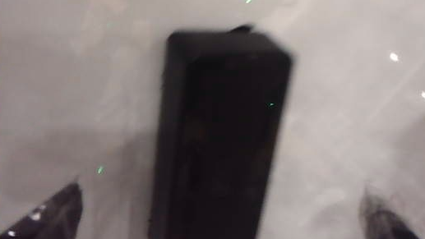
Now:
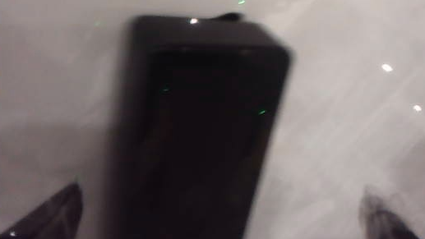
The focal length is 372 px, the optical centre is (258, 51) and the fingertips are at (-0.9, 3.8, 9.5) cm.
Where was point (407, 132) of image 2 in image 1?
[413, 119]
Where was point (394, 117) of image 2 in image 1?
[401, 105]
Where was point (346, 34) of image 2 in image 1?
[352, 26]
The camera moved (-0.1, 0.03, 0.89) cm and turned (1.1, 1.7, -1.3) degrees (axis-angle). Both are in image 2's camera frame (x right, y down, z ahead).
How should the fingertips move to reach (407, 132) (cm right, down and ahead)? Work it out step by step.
In image 1: (413, 119)
Lens distortion: small
Without the rotation = (413, 119) rotated by (-1.1, -1.7, 1.3) degrees = (399, 129)
Disparity in x = 399 - 407 = -8 px, too small to triangulate
Estimated depth ≈ 21.4 cm
Right of the camera = (x - centre x) · depth / focal length = (407 - 258) · 21.4 / 372 = 8.6 cm
Down from the camera = (y - centre y) · depth / focal length = (132 - 51) · 21.4 / 372 = 4.7 cm
From the fingertips = (right, down, depth) - fingertips = (8.6, 4.7, 21.4) - (-0.9, 3.8, 9.5) = (9.5, 0.9, 11.9) cm
Would the fingertips close on that exact spot? no
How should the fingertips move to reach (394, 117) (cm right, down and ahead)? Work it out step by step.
In image 1: (401, 105)
Lens distortion: small
Without the rotation = (401, 105) rotated by (-1.1, -1.7, 1.3) degrees = (388, 115)
Disparity in x = 388 - 394 = -6 px, too small to triangulate
Estimated depth ≈ 20.4 cm
Right of the camera = (x - centre x) · depth / focal length = (394 - 258) · 20.4 / 372 = 7.5 cm
Down from the camera = (y - centre y) · depth / focal length = (117 - 51) · 20.4 / 372 = 3.6 cm
From the fingertips = (right, down, depth) - fingertips = (7.5, 3.6, 20.4) - (-0.9, 3.8, 9.5) = (8.4, -0.2, 10.9) cm
Would the fingertips close on that exact spot? no
